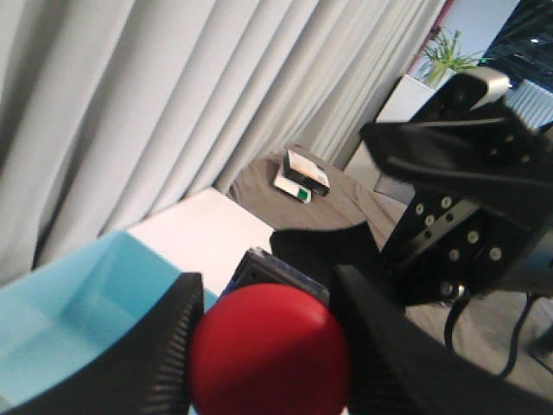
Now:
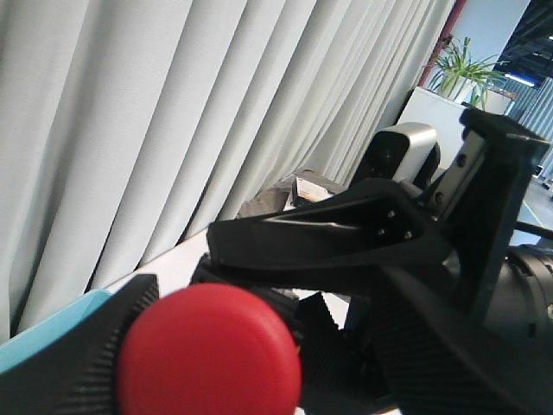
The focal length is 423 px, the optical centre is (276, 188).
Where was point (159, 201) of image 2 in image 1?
[172, 157]
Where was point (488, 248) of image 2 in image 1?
moved
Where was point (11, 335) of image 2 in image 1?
[33, 267]
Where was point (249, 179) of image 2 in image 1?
[248, 146]
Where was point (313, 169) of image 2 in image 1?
[302, 144]
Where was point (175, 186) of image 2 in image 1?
[185, 144]
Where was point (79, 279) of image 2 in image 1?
[96, 222]
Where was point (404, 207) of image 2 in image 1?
moved
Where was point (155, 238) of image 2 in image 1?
[161, 192]
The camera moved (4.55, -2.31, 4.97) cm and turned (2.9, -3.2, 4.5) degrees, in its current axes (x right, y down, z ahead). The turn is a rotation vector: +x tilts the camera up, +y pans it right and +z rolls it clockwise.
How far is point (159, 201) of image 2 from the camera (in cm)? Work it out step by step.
Same point in image 1: (172, 157)
Lens distortion: small
Without the rotation = (172, 157) rotated by (-2.9, 3.2, -4.5) degrees = (196, 186)
Shift in x = 196 − 159 = 37 px
Pixels from centre = 196 − 276 = -80 px
Depth = (focal length × move right − pixels from centre × move ahead) / shift = (423 × 4.55 − (-80) × 4.97) / 37 = (1924.65 − (-397.6)) / 37 = 2322.25 / 37 = 62.8 cm
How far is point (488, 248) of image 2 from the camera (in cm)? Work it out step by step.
Same point in image 1: it moved, so can't triangulate
Depth ≈ 13.5 cm
